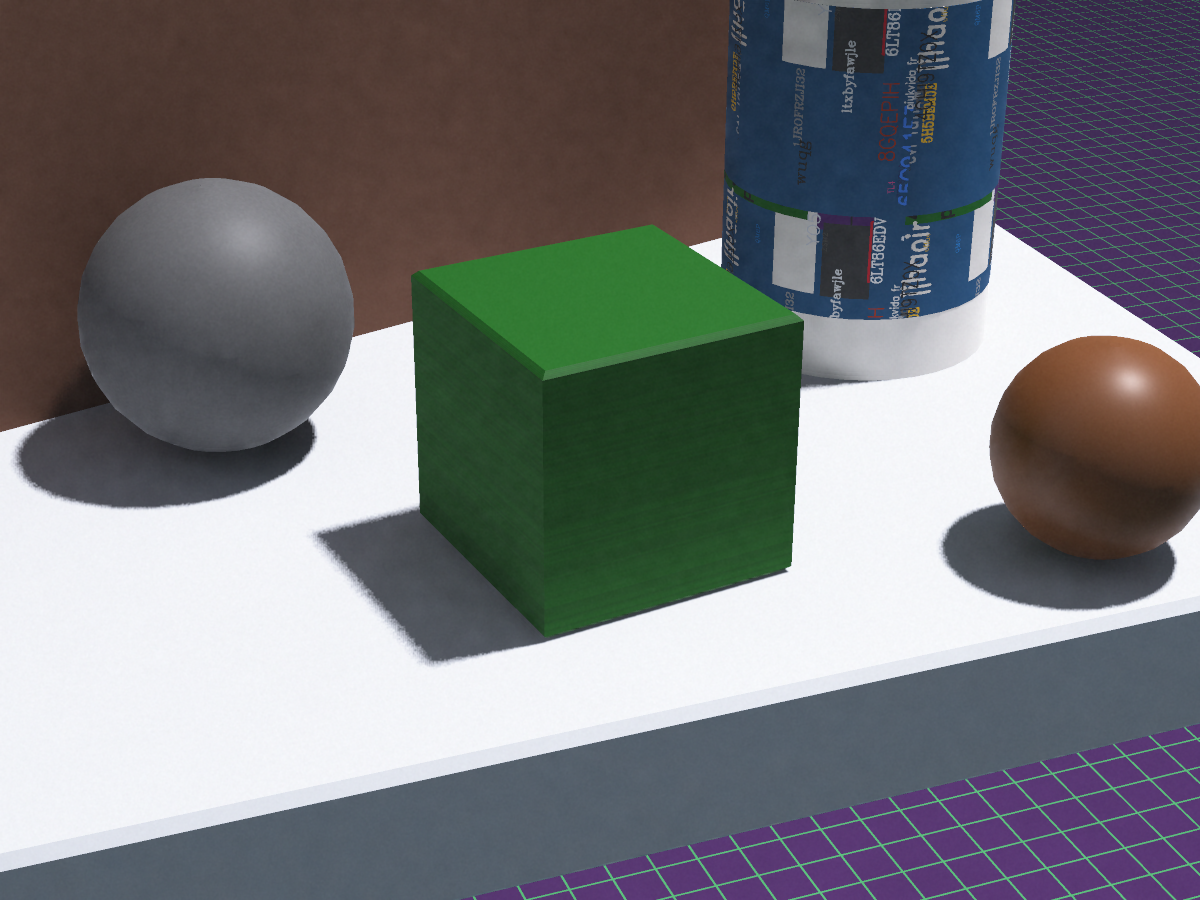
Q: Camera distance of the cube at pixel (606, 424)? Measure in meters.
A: 0.376 m.
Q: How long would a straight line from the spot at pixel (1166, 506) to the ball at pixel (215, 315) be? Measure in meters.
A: About 0.185 m.
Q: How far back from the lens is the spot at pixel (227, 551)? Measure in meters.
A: 0.418 m from the camera.
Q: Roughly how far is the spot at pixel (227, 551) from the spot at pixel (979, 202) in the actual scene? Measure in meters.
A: Best guess: 0.185 m.
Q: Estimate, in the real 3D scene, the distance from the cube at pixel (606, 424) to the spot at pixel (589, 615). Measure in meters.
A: My estimate is 0.038 m.
